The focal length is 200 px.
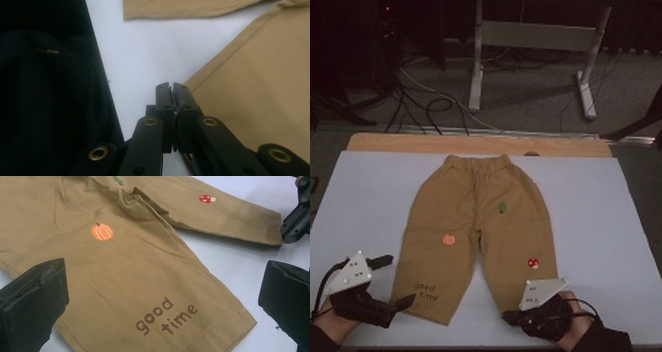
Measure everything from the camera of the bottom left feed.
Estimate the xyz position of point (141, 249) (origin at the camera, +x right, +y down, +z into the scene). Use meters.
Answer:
(-0.016, -0.016, 0.228)

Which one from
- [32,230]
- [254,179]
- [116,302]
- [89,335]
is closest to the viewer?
[89,335]

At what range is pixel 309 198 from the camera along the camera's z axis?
0.227m

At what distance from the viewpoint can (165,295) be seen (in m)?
0.188

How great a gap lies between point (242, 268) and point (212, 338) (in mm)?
103

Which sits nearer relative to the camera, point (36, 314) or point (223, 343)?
point (36, 314)

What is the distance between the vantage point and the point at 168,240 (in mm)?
247

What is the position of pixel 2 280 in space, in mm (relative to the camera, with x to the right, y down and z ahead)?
(-141, 16, 172)

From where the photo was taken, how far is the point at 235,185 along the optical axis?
0.407 meters

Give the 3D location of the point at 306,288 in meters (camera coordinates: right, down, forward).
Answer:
(0.051, 0.008, 0.069)

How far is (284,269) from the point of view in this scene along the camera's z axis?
0.078m

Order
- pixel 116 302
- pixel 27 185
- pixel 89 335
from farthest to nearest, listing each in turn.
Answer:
pixel 27 185, pixel 116 302, pixel 89 335

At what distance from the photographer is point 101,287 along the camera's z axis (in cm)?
18.3

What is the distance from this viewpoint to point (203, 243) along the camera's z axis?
25.3 cm

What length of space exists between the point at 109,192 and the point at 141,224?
3.29 inches

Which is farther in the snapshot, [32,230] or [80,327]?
[32,230]

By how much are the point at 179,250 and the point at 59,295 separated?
0.175m

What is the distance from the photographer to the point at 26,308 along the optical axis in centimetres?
5.9

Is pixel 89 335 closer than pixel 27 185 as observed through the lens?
Yes

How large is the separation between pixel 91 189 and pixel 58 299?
267 mm

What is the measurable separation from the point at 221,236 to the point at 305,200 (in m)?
0.097

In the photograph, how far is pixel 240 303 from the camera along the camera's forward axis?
194 millimetres

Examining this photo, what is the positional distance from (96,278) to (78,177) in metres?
0.215
